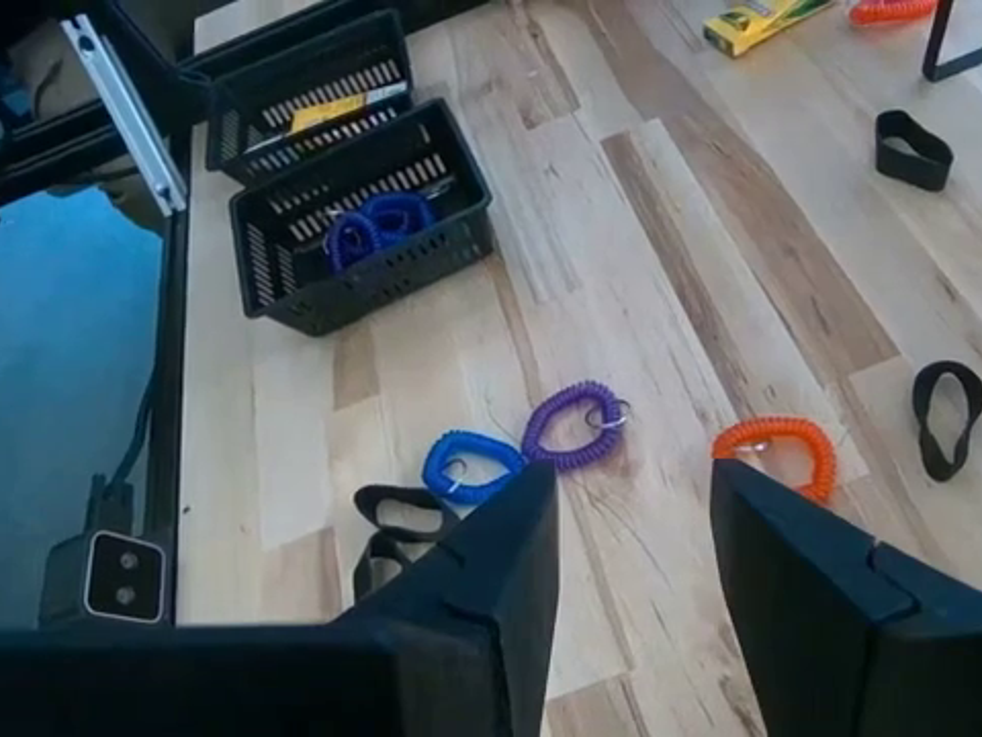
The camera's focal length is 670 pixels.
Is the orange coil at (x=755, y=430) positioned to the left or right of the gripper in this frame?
From what I can see, right.
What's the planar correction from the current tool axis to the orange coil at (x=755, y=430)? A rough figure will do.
Shift 3 in to the right and 3 in down.
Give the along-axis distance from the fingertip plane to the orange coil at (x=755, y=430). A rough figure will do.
That'd be 8 in.
